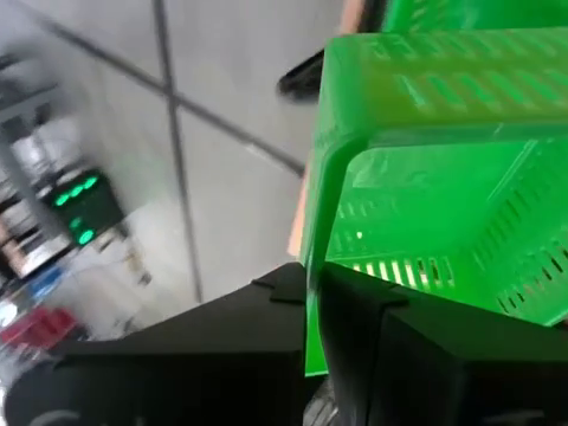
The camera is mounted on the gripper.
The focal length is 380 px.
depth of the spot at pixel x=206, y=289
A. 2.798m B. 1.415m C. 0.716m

A.

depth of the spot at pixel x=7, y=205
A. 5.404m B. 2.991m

B.

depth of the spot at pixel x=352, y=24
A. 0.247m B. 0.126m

A.

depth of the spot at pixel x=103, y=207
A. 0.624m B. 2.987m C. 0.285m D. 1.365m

B.

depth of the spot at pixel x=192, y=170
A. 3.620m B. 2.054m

B.

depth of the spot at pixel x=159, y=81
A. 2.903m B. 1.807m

B.

